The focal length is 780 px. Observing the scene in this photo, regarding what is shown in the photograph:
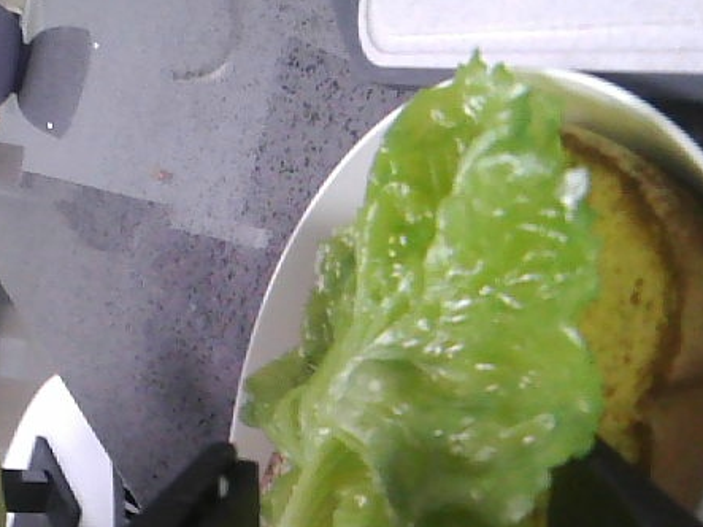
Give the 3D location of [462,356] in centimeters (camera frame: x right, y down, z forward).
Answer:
(1.5, 1.3, 10.7)

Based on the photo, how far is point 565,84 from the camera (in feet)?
0.52

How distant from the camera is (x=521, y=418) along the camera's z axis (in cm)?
10.1

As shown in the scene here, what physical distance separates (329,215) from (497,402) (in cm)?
14.3

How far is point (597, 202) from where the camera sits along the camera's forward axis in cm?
13.6

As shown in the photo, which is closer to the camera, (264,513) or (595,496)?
(595,496)

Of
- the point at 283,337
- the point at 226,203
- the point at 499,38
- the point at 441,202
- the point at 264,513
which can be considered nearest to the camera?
the point at 441,202

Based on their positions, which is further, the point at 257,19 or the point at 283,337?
the point at 257,19

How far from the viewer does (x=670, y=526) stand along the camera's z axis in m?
0.08

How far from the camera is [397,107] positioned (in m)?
0.25

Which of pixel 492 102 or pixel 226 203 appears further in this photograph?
pixel 226 203

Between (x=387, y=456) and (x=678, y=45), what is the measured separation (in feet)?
0.35

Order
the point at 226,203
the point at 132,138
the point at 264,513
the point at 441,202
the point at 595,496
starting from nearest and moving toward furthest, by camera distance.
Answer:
the point at 595,496 → the point at 441,202 → the point at 264,513 → the point at 226,203 → the point at 132,138

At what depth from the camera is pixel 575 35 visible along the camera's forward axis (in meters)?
0.18

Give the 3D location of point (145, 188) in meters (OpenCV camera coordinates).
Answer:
(-0.116, -0.042, 0.446)

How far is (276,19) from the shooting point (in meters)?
0.34

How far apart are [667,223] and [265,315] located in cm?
14.9

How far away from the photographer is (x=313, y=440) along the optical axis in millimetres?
124

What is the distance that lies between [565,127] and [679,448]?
2.57 inches

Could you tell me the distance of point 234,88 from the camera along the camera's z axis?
36.9cm

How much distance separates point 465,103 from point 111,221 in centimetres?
39.4

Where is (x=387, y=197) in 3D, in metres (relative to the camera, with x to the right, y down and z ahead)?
(0.006, -0.011, 0.129)
